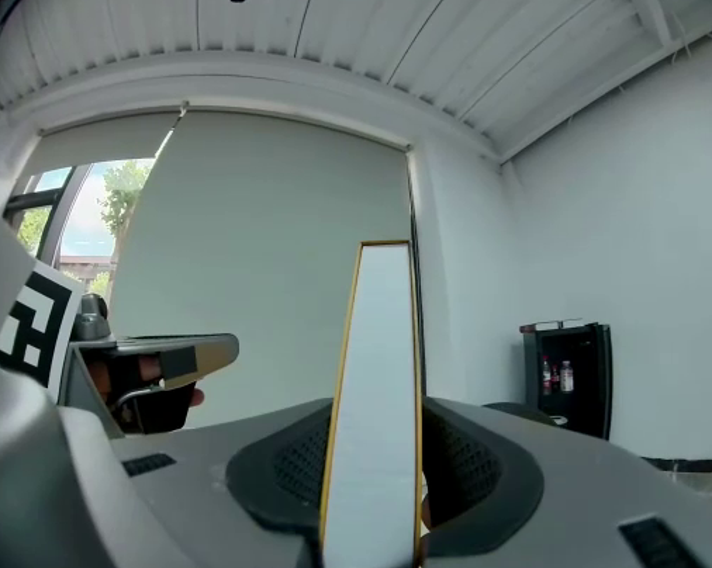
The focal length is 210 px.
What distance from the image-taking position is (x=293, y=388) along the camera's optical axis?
956 millimetres

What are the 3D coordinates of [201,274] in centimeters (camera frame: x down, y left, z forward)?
(-5.0, 75.6, 94.8)

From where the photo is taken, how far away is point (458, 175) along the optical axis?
143.1 cm

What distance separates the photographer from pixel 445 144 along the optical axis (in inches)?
58.75

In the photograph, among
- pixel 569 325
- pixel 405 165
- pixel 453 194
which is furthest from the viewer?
pixel 405 165

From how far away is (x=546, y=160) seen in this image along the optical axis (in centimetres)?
130.5

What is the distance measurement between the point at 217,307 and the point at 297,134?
121.3 centimetres

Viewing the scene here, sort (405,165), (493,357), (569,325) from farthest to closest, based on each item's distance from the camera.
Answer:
(405,165), (493,357), (569,325)

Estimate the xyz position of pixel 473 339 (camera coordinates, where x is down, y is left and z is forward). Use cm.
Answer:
(32.8, -68.6, 110.6)

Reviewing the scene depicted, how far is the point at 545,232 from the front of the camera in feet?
4.46

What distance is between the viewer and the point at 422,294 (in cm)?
130.2

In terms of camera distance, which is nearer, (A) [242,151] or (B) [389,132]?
(A) [242,151]

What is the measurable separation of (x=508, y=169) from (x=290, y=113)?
79.08 inches

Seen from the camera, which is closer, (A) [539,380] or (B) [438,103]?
(A) [539,380]

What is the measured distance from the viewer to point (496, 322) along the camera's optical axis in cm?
120.4

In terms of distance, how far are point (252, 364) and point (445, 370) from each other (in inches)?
38.94

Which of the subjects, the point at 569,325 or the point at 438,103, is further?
the point at 438,103

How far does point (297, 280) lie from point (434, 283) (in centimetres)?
77.7

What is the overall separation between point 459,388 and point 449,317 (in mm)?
403

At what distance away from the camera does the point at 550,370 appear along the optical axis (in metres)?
0.87

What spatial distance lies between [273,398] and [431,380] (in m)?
0.87

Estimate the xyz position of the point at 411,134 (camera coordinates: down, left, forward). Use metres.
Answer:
(-1.221, -0.415, 1.488)

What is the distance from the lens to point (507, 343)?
1204 mm
